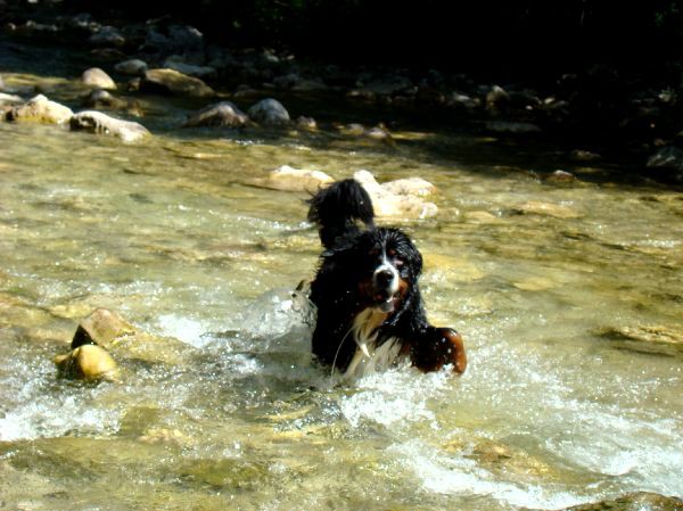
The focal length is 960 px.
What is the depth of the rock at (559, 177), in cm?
1071.9
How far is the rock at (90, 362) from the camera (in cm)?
438.3
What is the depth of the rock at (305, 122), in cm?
1321.1
